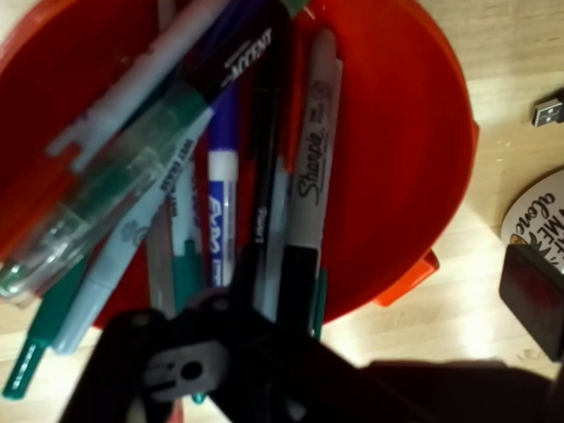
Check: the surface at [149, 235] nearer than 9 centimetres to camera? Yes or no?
no

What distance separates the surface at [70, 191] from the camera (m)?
0.116 metres or so.

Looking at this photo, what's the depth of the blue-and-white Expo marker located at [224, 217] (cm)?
Somewhere near 14.8 centimetres.

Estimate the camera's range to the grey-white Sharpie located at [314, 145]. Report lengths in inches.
6.0 inches, roughly.

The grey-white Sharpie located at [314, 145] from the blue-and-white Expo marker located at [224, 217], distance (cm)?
Somewhere around 4.0 centimetres.

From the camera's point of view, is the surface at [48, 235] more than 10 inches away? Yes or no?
no

